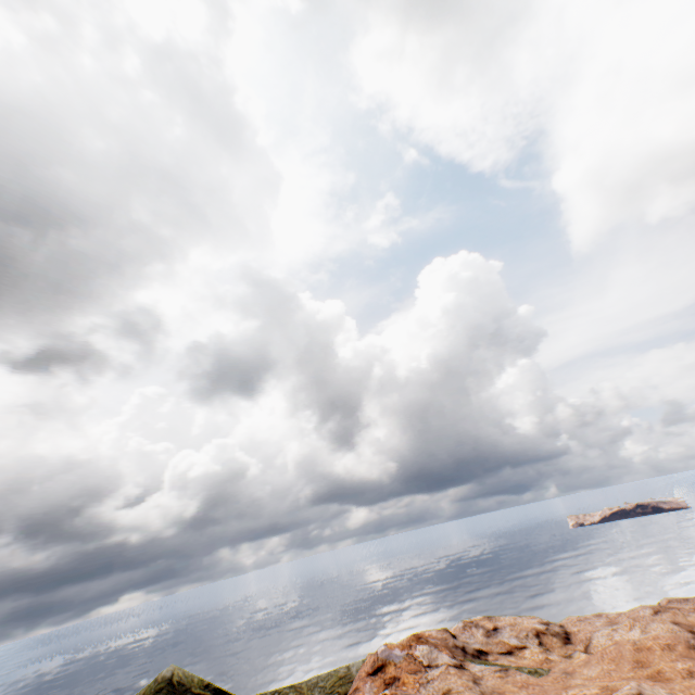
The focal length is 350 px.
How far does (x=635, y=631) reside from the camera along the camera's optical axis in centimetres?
3177

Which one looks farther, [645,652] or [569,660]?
[569,660]

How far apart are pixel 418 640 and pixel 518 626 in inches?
624

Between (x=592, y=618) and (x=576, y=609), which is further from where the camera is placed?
(x=576, y=609)

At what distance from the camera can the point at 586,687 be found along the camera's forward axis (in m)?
18.3

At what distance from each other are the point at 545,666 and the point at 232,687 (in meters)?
70.7

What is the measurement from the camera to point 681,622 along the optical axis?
31.6 meters

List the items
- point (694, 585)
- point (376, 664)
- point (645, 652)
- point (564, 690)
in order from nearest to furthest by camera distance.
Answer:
point (564, 690), point (376, 664), point (645, 652), point (694, 585)

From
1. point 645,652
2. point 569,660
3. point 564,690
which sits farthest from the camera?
point 569,660

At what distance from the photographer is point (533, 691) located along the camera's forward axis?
753 inches

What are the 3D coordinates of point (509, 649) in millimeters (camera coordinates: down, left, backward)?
(26912, -14446, -30922)

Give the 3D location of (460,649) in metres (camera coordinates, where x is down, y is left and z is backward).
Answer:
(24.18, -9.07, -27.78)

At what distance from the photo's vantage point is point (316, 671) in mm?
68188

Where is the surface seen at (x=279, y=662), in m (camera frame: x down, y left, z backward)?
(69.79, 15.01, -76.88)

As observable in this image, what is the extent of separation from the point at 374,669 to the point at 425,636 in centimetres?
705

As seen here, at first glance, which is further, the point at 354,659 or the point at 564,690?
the point at 354,659

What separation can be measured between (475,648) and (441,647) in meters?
4.65

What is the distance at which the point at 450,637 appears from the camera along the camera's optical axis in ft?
94.6

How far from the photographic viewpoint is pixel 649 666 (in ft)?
79.8

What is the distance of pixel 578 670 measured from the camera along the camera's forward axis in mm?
26438

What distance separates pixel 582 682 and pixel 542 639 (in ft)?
37.6

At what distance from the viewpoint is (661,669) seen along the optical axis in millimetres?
23359

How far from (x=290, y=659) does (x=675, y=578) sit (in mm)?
85440
